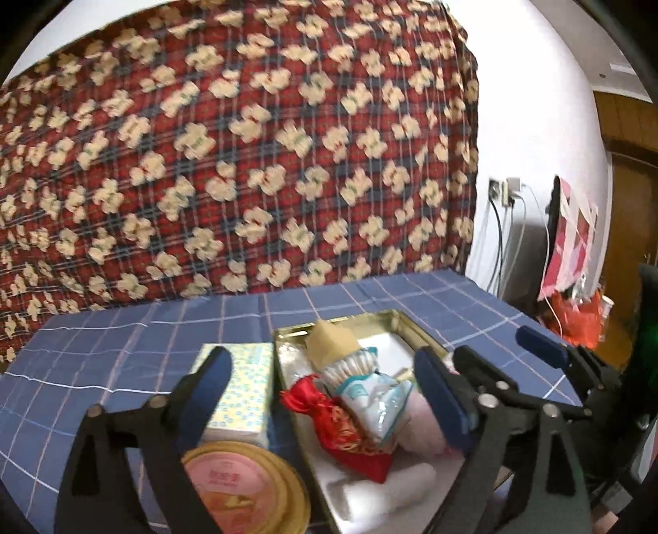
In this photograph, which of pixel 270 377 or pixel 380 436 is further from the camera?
pixel 270 377

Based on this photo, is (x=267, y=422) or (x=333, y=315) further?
(x=333, y=315)

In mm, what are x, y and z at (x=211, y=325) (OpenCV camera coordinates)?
(-199, 80, 417)

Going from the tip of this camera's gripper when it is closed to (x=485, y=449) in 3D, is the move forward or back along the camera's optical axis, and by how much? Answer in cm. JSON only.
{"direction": "back", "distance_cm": 8.2}

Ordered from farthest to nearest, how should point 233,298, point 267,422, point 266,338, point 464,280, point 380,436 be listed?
point 464,280 → point 233,298 → point 266,338 → point 267,422 → point 380,436

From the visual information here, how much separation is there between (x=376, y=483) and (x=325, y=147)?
54.1 centimetres

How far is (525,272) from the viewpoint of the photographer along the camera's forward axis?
747 millimetres

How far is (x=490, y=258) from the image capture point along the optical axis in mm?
754

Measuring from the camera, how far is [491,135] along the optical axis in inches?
23.38

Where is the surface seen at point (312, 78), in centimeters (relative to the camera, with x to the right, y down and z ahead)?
(-1.9, -40.2, 37.9)

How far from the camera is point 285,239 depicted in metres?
0.53

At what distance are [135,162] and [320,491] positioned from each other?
55.7 cm

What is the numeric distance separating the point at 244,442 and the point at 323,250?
1.471ft

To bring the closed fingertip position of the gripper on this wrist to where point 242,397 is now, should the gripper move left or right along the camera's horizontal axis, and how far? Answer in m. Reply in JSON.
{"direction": "left", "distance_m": 0.074}

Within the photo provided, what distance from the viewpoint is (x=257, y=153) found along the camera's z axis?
1.397ft

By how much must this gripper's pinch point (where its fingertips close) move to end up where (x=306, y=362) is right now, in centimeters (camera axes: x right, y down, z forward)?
(-1.8, 6.5, 16.7)

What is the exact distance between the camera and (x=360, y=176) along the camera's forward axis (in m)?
0.53

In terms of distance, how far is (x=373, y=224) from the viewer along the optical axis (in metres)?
0.58

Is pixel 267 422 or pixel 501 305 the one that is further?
pixel 501 305

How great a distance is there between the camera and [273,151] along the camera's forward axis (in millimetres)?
436

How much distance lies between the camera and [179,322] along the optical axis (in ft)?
1.38

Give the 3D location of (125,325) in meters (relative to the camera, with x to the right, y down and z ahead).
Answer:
(-0.395, 0.090, 0.386)

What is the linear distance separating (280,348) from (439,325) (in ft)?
0.96

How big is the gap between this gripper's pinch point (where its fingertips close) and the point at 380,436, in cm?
9.0

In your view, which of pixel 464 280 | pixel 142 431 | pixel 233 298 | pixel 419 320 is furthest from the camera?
pixel 464 280

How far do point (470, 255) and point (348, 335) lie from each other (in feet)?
1.89

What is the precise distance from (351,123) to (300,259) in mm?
326
